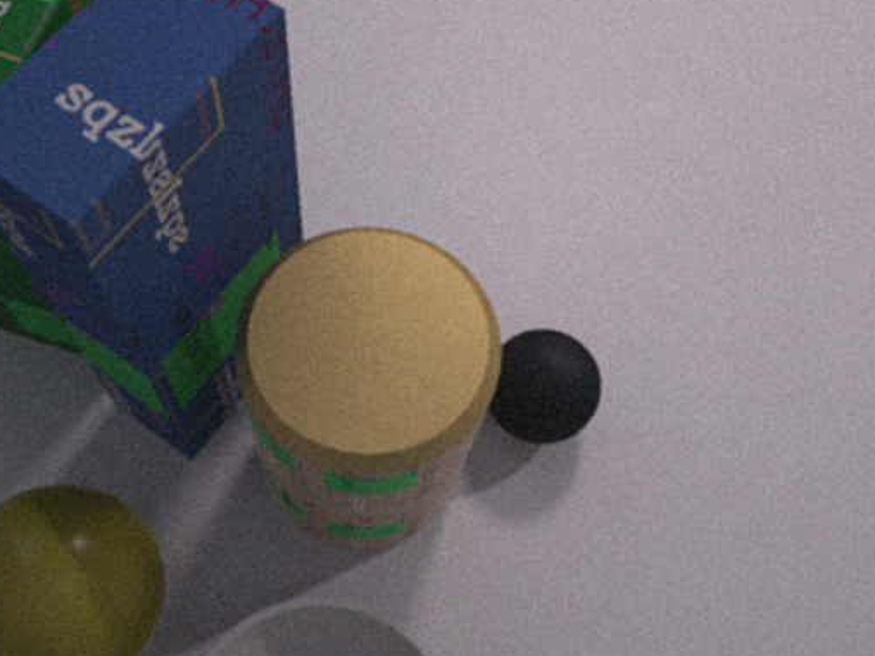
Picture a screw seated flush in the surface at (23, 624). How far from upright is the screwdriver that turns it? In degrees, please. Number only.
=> 25
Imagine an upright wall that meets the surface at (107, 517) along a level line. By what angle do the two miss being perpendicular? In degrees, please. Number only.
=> 53
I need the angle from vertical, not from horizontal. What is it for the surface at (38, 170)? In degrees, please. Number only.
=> 90
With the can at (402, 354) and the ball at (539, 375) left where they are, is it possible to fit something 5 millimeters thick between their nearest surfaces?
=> yes
